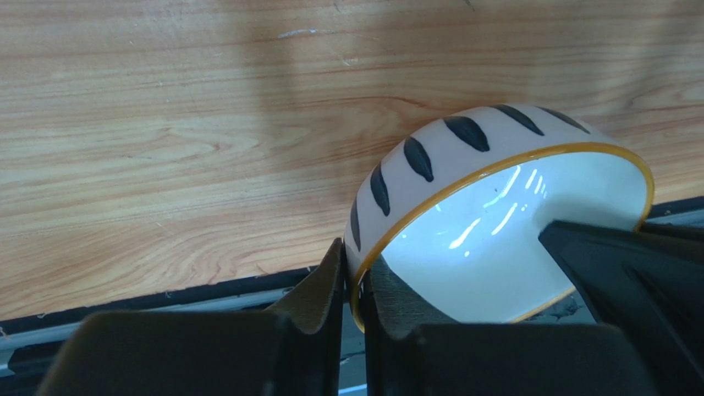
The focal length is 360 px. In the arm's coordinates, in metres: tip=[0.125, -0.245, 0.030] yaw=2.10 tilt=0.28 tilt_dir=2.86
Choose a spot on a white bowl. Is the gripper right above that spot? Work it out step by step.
White bowl: pixel (453, 237)
Spot straight below the gripper: (344, 207)
Gap right in the image ≈ 0.047 m
Gap up in the image ≈ -0.008 m
Image right, in the arm's axes = (cos(yaw), sin(yaw)) = (cos(2.10), sin(2.10)) = (-0.505, 0.863)
Image up, in the arm's axes = (-sin(yaw), cos(yaw)) = (-0.863, -0.505)
Move = gap right · image right + gap up · image up = 0.047 · (-0.505, 0.863) + (-0.008) · (-0.863, -0.505) = (-0.017, 0.045) m
Goal = tip + move = (0.125, -0.245) + (-0.017, 0.045) = (0.108, -0.200) m
Distance to move = √((-0.017)² + 0.045²) = 0.048 m
Lined up (within 0.02 m)? 0.048 ≥ 0.02, so no
